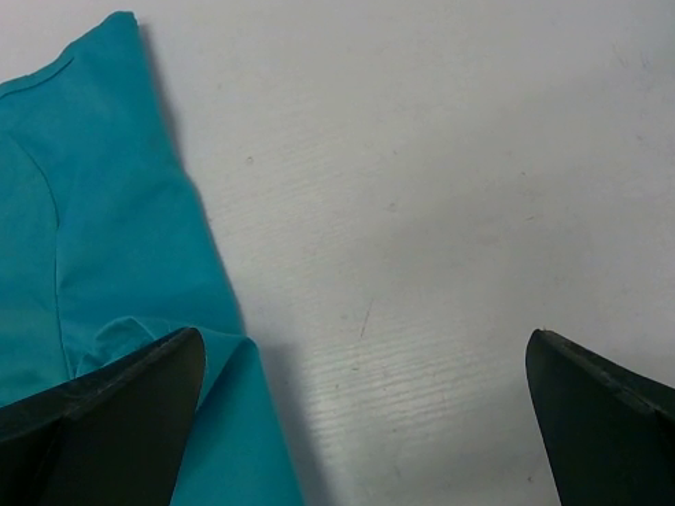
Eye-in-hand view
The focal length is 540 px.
Comparing how far the spot at column 671, row 370 and the spot at column 290, row 152 are from the camera, the nearer is the spot at column 671, row 370.
In camera coordinates, the teal cloth seen at column 40, row 240 has a depth of 11.9 inches.
When the spot at column 539, row 362 and the spot at column 598, row 130 are compared by distance to the camera, the closer is the spot at column 539, row 362.
The distance between the camera and the spot at column 559, row 137 comes out to 10.5 inches.
The spot at column 218, row 265 is at a depth of 11.2 inches.
Measured from the camera, the spot at column 472, row 137 is 10.9 inches away.
The estimated distance from the spot at column 539, row 362 to the teal cloth seen at column 40, row 240 is 10.8 inches.
